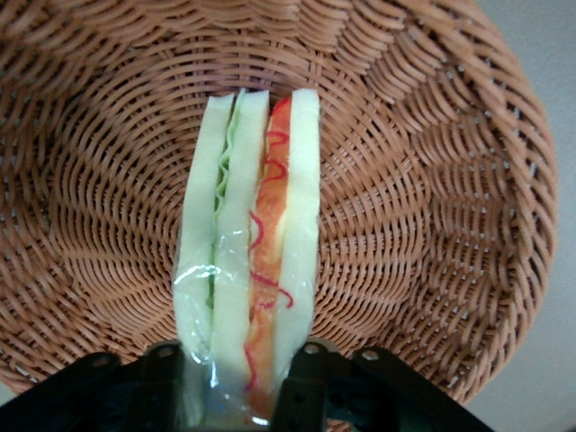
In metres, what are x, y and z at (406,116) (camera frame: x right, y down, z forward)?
(0.053, -0.048, 0.160)

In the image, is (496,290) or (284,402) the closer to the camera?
(284,402)

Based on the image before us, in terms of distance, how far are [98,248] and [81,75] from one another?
0.096 metres

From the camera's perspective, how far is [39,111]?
6.51 inches

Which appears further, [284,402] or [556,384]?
[556,384]

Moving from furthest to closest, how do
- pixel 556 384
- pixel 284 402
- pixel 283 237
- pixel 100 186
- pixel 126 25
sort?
1. pixel 556 384
2. pixel 100 186
3. pixel 126 25
4. pixel 283 237
5. pixel 284 402

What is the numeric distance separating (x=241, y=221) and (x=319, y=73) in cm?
8.3

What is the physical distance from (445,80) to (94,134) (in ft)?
0.547

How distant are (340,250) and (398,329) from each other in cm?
6.8

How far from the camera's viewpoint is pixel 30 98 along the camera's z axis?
0.157m

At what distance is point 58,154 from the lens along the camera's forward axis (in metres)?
0.184

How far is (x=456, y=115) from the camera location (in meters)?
0.141

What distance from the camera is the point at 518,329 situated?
165mm

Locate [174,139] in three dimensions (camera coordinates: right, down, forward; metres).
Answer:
(-0.060, -0.042, 0.178)

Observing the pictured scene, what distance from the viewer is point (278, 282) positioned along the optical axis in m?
0.119

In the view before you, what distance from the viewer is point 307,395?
0.291ft

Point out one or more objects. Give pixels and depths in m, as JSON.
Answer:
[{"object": "sandwich", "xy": [248, 243], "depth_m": 0.121}, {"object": "basket", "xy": [433, 181], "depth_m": 0.176}]

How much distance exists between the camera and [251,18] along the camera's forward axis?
0.147 meters
